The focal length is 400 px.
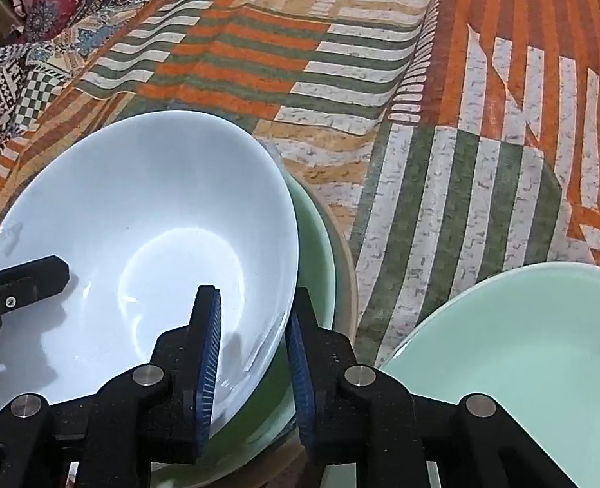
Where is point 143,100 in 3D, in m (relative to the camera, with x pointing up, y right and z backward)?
(0.102, -0.111, -0.255)

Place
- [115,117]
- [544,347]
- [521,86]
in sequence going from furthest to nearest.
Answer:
[115,117] → [521,86] → [544,347]

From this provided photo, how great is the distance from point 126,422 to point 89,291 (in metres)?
0.12

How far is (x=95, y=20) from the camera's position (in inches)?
22.41

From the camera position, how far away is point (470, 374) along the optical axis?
0.15m

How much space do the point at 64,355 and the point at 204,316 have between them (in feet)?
0.31

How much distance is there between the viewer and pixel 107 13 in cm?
59.7

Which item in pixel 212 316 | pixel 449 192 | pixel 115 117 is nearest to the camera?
pixel 212 316

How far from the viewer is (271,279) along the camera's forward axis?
0.440 feet

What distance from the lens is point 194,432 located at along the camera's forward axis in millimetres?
70

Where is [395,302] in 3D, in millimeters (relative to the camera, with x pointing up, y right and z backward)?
(-25, 41, -168)

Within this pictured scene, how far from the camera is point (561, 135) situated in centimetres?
18.4

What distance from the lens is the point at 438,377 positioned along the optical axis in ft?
0.47

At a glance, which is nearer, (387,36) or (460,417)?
(460,417)

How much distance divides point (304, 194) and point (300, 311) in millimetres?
53

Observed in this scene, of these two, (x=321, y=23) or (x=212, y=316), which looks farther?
(x=321, y=23)

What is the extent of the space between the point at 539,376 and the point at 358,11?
0.905 ft

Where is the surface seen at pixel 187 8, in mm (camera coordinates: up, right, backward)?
(213, -98, -305)

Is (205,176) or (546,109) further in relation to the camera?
(546,109)

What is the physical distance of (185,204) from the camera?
167 millimetres

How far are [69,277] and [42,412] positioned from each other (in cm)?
11.5

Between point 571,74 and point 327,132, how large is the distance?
0.563 feet

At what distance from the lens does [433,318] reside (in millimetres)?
143
